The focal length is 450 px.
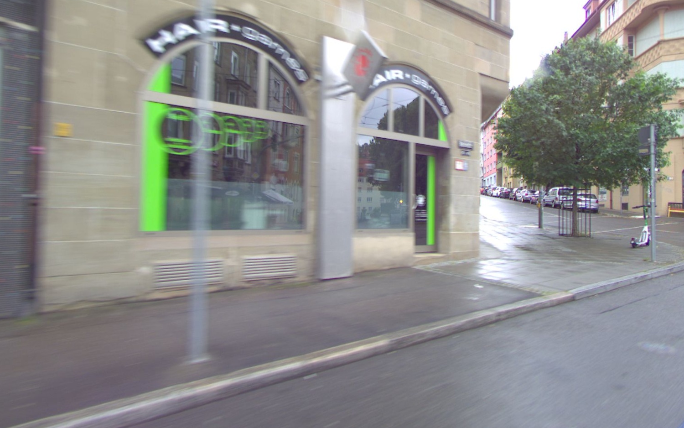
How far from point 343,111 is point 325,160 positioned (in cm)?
87

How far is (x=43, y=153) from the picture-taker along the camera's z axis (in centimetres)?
503

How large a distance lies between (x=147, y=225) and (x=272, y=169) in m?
2.15

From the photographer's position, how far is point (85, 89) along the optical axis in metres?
5.29

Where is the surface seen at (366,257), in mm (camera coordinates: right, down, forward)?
(447, 737, 8061)

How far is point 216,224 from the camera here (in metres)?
6.42

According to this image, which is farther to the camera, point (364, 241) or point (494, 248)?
point (494, 248)

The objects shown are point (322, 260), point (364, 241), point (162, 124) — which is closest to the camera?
point (322, 260)

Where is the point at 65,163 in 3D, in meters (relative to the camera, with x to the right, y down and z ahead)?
(-3.19, -0.56, 5.20)

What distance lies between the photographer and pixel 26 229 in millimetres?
4978

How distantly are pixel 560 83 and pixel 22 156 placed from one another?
15563 mm

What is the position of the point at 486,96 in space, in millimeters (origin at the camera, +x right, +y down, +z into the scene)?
(3378, -2634, 10451)

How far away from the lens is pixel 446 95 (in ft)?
30.5

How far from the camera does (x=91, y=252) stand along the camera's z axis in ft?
17.7

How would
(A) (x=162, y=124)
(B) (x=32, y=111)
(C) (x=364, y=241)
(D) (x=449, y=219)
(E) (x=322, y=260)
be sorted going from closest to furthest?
(B) (x=32, y=111)
(E) (x=322, y=260)
(C) (x=364, y=241)
(D) (x=449, y=219)
(A) (x=162, y=124)

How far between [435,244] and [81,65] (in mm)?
7070

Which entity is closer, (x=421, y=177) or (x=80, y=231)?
(x=80, y=231)

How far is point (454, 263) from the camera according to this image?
9.04 m

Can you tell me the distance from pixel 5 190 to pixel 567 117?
14.3m

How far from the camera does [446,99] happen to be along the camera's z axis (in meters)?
9.30

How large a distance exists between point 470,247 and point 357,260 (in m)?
3.18

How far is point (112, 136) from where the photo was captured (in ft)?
18.0

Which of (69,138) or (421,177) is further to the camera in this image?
(421,177)
